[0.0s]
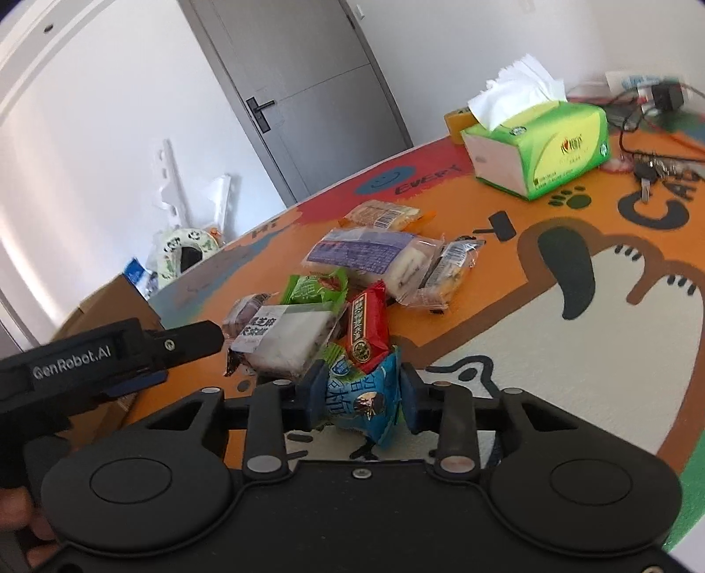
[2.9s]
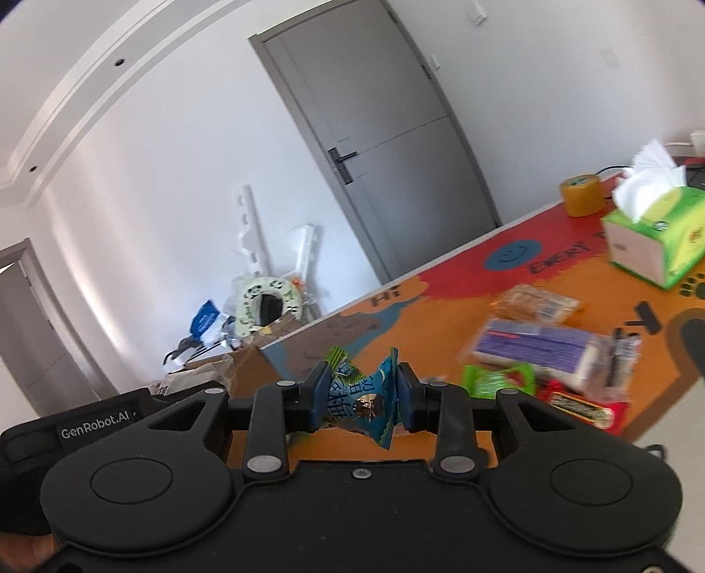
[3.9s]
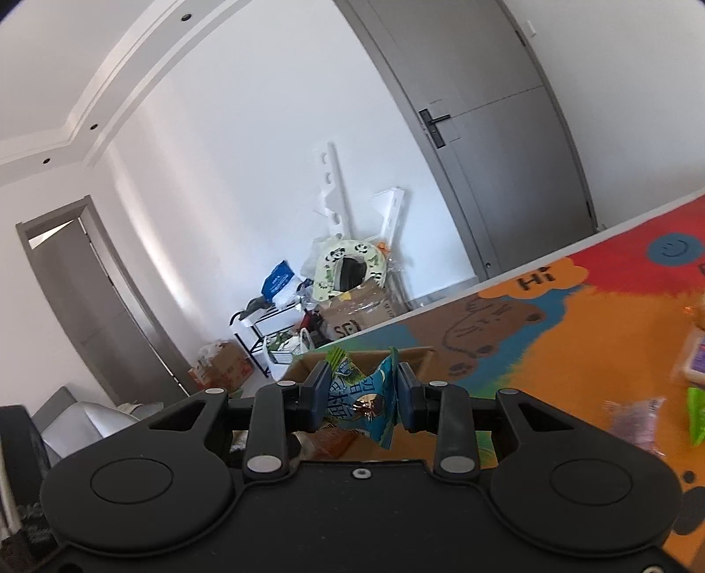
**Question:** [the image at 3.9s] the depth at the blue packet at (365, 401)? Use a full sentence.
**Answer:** The blue packet at (365, 401) has a depth from the camera of 4.8 in.

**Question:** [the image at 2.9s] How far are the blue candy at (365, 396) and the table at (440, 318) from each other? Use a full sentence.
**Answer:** The direct distance between the blue candy at (365, 396) and the table at (440, 318) works out to 11.9 in.

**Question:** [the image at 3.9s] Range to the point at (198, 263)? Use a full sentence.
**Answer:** From the look of it, the point at (198, 263) is 87.3 in from the camera.

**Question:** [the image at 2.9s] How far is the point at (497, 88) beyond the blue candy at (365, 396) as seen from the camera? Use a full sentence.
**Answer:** The offset in depth of the point at (497, 88) relative to the blue candy at (365, 396) is 38.9 in.

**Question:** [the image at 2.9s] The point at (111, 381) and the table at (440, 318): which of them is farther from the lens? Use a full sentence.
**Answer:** Checking the point at (111, 381) against the table at (440, 318), the farther from the camera turns out to be the point at (111, 381).

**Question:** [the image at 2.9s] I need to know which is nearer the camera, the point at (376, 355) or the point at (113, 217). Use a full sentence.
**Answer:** When the point at (376, 355) and the point at (113, 217) are compared by distance to the camera, the closer is the point at (376, 355).

